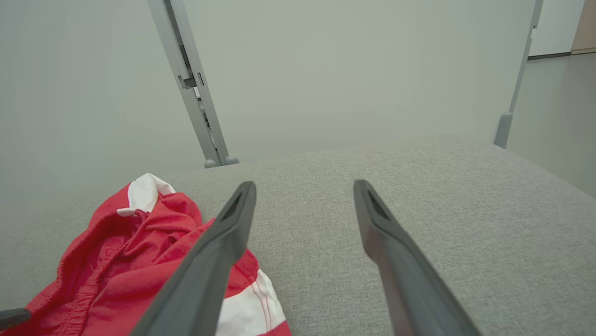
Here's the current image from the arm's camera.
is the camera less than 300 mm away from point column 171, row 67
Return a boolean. false
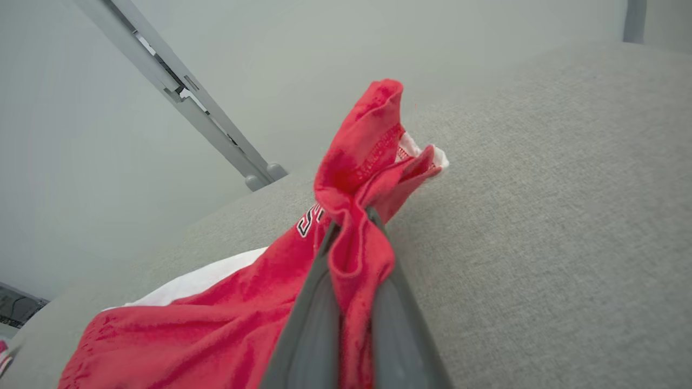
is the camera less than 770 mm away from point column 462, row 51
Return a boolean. true
